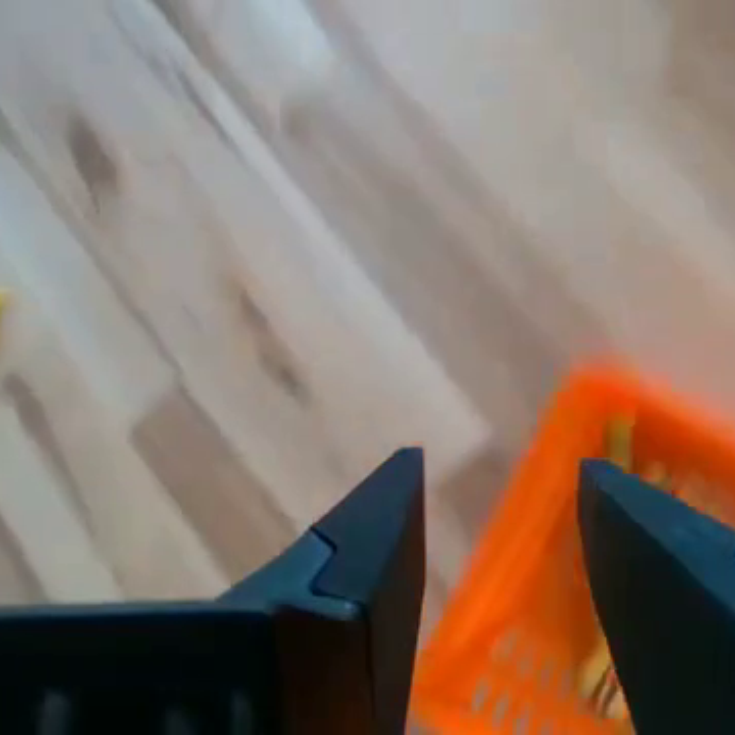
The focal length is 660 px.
distance from fingertips to the orange basket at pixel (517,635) - 4.4 in
